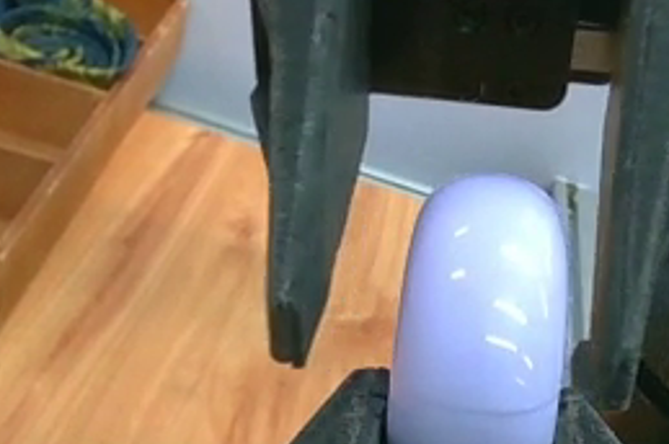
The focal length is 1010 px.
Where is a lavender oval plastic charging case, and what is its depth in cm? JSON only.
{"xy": [481, 354], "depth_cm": 11.1}
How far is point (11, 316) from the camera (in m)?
0.495
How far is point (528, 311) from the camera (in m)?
0.115
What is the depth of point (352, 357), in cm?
55.4
